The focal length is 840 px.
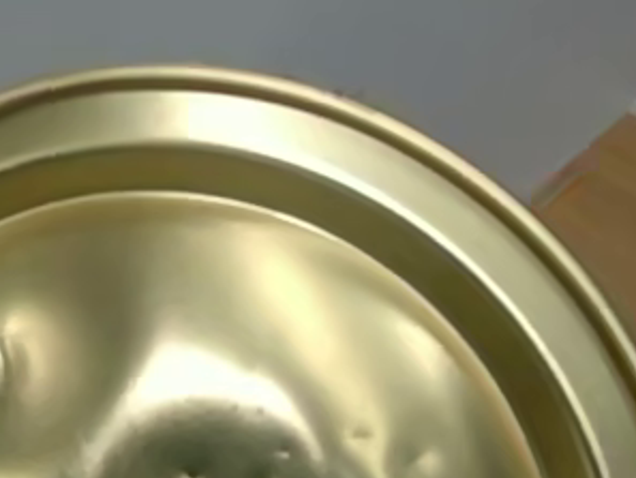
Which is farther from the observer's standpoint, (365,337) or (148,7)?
(148,7)

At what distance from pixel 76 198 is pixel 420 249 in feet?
0.191

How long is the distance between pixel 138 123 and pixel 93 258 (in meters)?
0.024

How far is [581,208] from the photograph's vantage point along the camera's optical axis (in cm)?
59.9

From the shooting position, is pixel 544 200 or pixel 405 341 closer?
pixel 405 341

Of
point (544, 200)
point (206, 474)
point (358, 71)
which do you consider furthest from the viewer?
point (544, 200)

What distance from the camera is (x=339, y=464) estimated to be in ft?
0.436

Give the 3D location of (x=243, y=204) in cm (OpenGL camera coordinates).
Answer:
(-1.3, 0.6, -14.1)

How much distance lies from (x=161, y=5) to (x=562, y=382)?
253mm

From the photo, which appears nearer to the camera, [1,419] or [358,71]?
[1,419]

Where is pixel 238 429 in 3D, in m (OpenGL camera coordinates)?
(-0.013, -0.031, -0.133)

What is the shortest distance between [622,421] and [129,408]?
0.076m

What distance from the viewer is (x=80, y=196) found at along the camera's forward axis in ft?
0.461

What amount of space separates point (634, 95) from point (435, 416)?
556 mm

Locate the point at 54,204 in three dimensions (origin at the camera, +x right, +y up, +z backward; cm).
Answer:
(-4.5, 0.6, -14.0)

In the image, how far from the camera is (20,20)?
297mm

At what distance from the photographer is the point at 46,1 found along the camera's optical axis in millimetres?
300

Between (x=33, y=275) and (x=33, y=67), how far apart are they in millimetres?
195

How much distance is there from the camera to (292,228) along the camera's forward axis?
0.141 metres

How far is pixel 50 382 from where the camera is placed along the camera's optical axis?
13.3 centimetres

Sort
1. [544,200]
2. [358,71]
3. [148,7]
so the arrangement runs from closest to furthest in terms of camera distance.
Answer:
[148,7]
[358,71]
[544,200]

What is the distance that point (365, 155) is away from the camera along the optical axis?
0.135 meters

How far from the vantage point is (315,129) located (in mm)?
136
